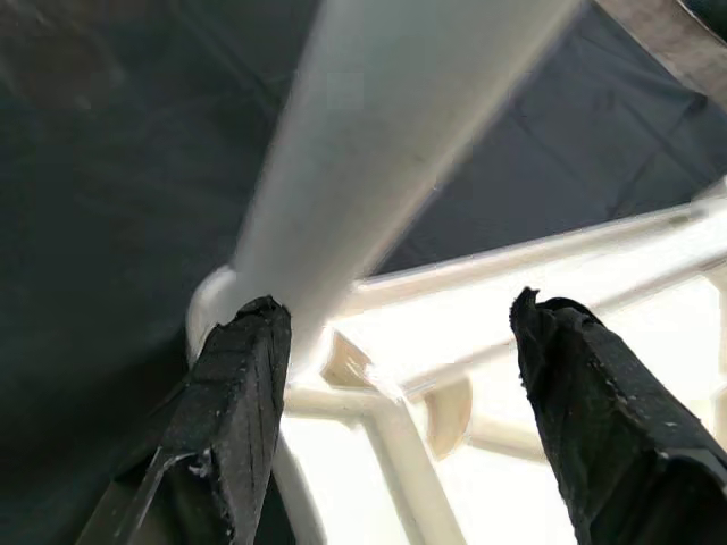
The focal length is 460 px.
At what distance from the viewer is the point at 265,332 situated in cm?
8.6

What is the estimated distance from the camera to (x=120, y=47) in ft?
0.896

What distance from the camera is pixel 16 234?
20.0 cm

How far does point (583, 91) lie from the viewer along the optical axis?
1.608 feet

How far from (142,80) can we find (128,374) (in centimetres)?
17.6

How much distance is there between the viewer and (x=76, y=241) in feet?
0.686

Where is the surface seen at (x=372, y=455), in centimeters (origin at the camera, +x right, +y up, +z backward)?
(0.3, -6.9, -16.6)

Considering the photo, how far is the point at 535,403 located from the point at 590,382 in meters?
0.020

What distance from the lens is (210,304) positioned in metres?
0.194

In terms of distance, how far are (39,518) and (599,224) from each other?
1.303 ft

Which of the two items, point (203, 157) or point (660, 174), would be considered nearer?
point (203, 157)

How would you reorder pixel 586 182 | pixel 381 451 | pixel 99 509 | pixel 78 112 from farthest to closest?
pixel 586 182
pixel 78 112
pixel 381 451
pixel 99 509

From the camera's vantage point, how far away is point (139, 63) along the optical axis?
27.3 cm

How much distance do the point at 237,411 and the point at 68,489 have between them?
14.4 cm

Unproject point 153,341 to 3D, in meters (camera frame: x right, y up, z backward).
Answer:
(-0.092, -0.033, -0.202)

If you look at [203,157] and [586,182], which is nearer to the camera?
[203,157]

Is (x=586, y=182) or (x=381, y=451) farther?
(x=586, y=182)

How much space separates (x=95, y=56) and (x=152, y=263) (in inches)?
5.47

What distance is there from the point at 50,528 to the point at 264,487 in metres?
0.129

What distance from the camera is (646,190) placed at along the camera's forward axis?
17.50 inches

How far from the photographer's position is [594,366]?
0.236 ft

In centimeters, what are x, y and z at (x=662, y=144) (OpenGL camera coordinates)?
(33.2, 13.5, -50.7)

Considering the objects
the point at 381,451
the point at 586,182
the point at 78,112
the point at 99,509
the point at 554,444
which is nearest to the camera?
the point at 99,509
